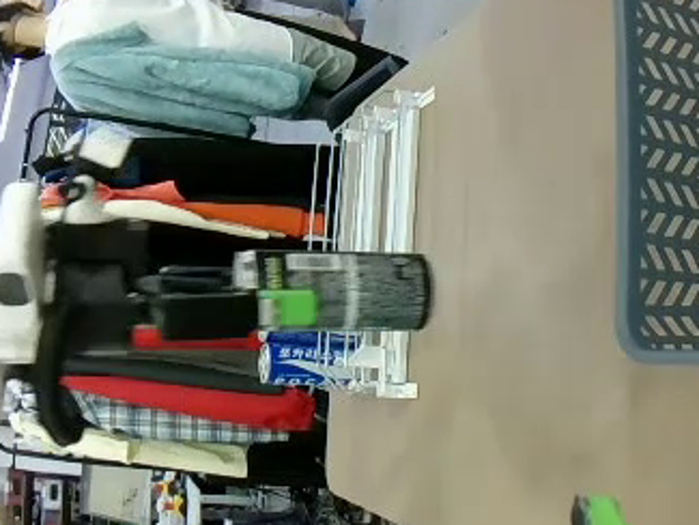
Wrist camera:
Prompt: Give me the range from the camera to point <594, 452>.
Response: about 571 millimetres

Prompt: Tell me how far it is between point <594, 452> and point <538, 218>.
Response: about 221 millimetres

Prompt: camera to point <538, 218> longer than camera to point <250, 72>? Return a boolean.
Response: false

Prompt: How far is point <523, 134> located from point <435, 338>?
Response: about 257 millimetres

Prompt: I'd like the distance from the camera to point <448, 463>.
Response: about 789 millimetres

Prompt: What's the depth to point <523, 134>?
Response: about 724 millimetres

